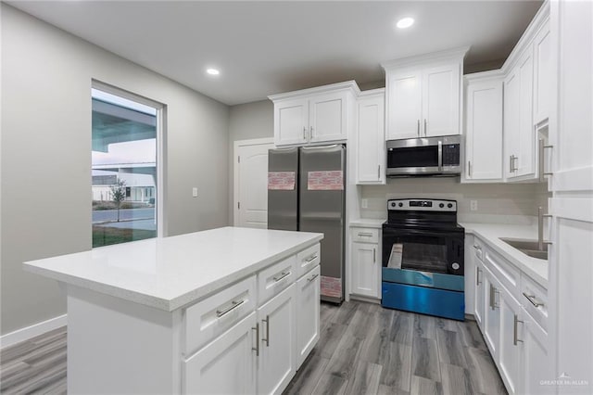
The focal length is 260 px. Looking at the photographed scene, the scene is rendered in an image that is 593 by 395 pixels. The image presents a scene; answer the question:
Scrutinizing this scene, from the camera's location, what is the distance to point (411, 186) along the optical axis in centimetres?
322

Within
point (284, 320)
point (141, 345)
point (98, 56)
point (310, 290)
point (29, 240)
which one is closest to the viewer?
point (141, 345)

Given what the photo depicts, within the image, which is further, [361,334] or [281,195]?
[281,195]

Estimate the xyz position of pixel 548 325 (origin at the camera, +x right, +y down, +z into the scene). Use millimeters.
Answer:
(909, 464, 957)

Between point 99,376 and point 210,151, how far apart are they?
348 cm

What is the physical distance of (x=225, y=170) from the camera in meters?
4.48

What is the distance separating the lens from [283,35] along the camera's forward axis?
98.4 inches

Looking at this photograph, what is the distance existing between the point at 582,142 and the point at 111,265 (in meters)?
1.72

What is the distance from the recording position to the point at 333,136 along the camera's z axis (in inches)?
122

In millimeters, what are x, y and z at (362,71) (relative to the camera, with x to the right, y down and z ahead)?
(806, -1527, 3219)

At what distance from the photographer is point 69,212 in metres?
2.46

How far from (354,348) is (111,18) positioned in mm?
3423

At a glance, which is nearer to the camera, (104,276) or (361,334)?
(104,276)

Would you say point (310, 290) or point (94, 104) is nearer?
point (310, 290)

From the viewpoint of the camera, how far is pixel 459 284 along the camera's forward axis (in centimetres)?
253

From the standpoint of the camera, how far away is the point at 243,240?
174cm

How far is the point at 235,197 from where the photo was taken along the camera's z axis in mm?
4477

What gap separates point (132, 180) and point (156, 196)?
0.36m

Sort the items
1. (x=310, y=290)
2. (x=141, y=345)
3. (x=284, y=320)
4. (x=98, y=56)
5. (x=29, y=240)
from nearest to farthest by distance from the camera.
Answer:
(x=141, y=345) < (x=284, y=320) < (x=310, y=290) < (x=29, y=240) < (x=98, y=56)

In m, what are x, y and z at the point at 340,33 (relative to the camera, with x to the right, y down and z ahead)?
(0.41, -1.52, 2.46)

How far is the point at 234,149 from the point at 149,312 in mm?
3811

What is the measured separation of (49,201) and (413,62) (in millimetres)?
3772

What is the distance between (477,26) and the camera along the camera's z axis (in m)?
2.32
